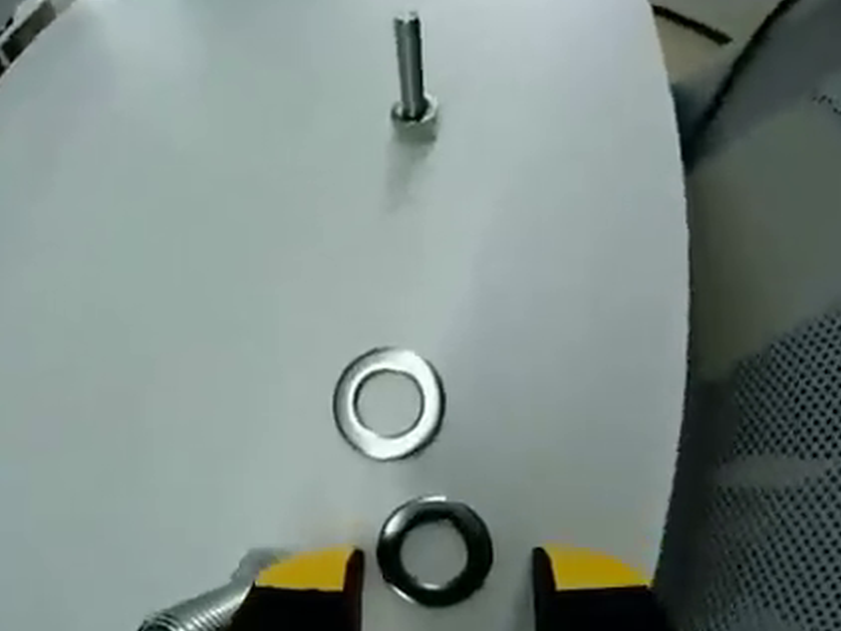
Not the length, the width: how wide is the silver washer? Answer in a sentence.
The real-world width of the silver washer is close to 3.8 centimetres.
Judging from the image, how far is the metal cylinder seen at <407, 28> from the silver washer seen at <381, 446>? Answer in a sentence.
The segment joining the metal cylinder seen at <407, 28> and the silver washer seen at <381, 446> has a length of 14.8 centimetres.
